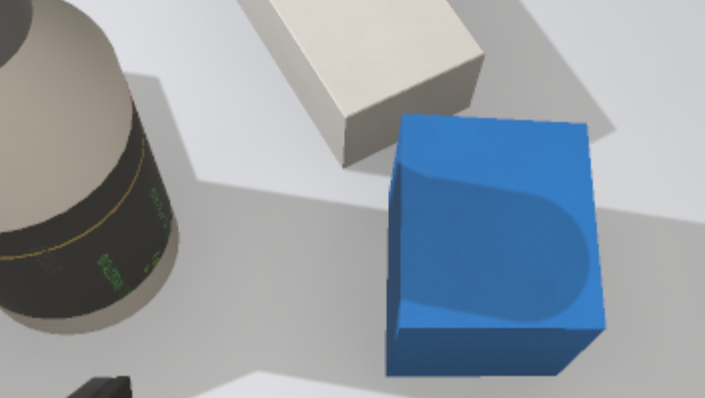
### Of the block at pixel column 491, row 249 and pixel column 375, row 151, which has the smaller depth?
block at pixel column 491, row 249

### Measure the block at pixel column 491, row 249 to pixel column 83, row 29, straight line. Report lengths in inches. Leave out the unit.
3.9

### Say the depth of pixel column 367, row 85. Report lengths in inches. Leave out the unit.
9.8

